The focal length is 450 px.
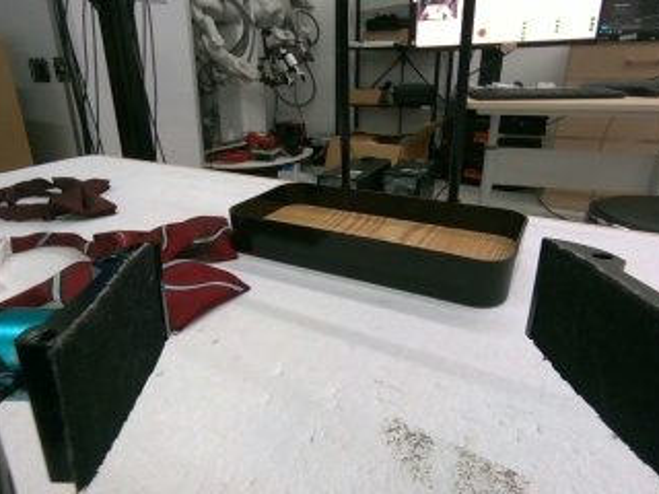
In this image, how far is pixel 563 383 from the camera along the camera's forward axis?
7.92 inches

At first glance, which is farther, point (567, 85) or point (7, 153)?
point (567, 85)

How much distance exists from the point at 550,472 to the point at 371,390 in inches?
2.79

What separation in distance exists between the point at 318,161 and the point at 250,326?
306.3cm

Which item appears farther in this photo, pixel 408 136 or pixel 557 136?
pixel 408 136

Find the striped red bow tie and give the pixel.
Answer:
(188, 295)

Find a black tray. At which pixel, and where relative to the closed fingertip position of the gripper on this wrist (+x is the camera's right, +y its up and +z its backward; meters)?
[379,252], offset (0.029, 0.003, -0.163)

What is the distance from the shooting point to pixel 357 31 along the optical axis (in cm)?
303.8

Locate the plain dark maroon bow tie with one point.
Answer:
(56, 196)

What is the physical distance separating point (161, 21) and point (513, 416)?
249.4cm

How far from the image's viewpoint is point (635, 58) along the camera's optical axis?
6.614ft

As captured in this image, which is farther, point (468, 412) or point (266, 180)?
point (266, 180)

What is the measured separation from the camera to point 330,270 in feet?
0.977

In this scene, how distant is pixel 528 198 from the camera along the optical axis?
2.564 m

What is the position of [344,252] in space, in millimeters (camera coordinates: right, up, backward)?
(9, -3, -287)

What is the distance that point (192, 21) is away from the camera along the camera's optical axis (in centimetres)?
249.3

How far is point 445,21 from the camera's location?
157.2 centimetres

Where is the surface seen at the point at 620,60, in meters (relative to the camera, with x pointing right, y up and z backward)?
(1.279, 0.822, -2.043)

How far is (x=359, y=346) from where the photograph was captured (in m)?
0.225

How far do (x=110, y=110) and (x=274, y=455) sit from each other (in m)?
1.676
